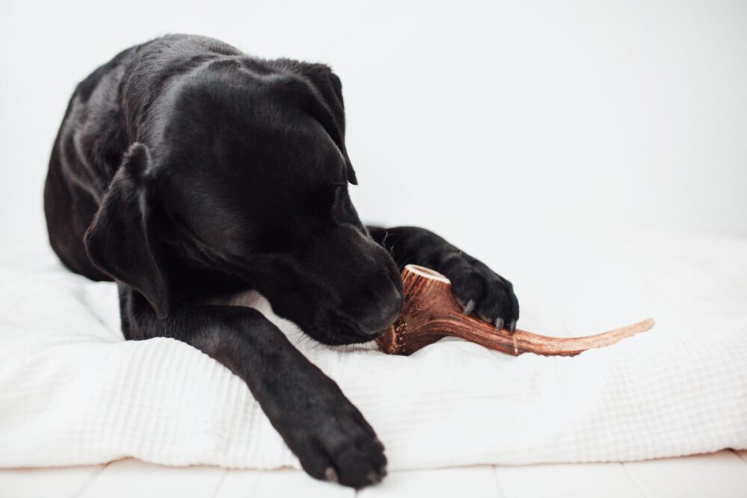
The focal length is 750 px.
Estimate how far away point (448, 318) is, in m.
0.611
